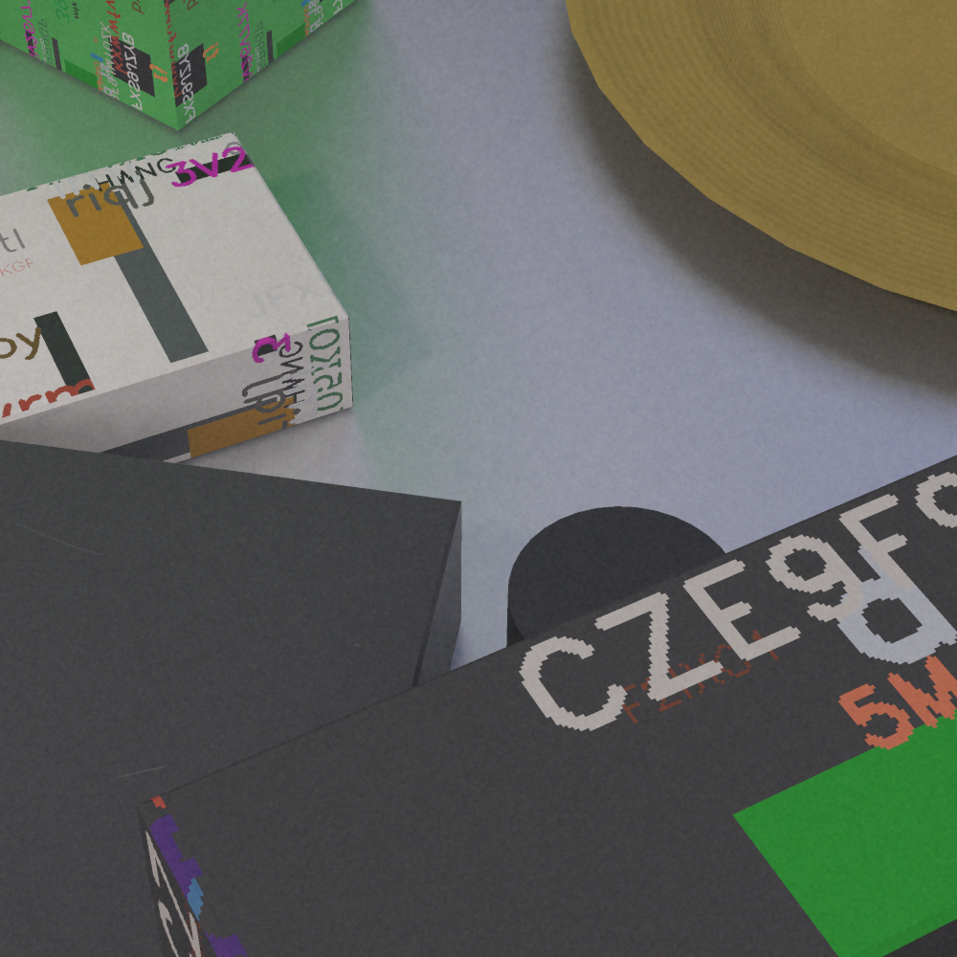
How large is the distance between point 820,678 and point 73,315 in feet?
0.96

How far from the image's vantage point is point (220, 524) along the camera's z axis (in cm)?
40.9

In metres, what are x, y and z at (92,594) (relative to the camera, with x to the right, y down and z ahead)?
(-0.067, 0.020, 0.398)

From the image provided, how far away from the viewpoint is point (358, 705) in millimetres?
382

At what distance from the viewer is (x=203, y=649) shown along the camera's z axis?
390 mm

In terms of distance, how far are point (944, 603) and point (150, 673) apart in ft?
0.70

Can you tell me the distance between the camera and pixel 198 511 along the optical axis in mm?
411

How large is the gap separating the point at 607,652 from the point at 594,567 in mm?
177

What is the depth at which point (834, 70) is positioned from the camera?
554mm

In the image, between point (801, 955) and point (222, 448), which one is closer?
point (801, 955)

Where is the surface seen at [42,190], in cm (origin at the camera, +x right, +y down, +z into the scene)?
(-9.3, -6.1, 48.6)

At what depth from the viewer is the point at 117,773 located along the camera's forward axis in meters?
0.37

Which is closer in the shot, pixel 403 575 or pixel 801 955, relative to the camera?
pixel 801 955

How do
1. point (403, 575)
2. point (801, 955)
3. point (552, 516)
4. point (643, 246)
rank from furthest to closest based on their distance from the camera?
point (643, 246)
point (552, 516)
point (403, 575)
point (801, 955)

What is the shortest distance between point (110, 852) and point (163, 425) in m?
0.12

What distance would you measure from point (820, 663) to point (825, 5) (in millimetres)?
407

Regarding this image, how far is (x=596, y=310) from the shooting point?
501 mm

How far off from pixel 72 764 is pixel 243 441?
115 millimetres

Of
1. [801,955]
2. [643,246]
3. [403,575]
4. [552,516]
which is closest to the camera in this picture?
[801,955]

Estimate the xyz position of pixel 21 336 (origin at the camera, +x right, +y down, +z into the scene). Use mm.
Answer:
(-91, -28, 455)

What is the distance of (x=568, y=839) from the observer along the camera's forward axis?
0.18 metres

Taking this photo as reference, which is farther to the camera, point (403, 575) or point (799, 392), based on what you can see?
point (799, 392)

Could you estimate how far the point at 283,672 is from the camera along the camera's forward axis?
1.268 ft
